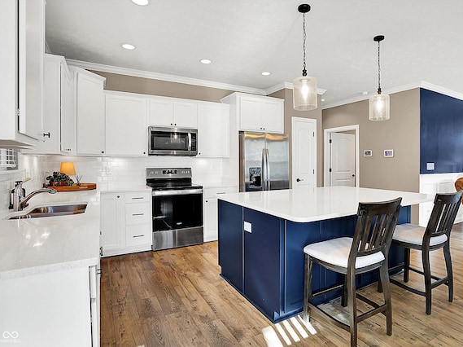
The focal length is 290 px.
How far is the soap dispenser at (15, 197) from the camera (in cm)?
219.7
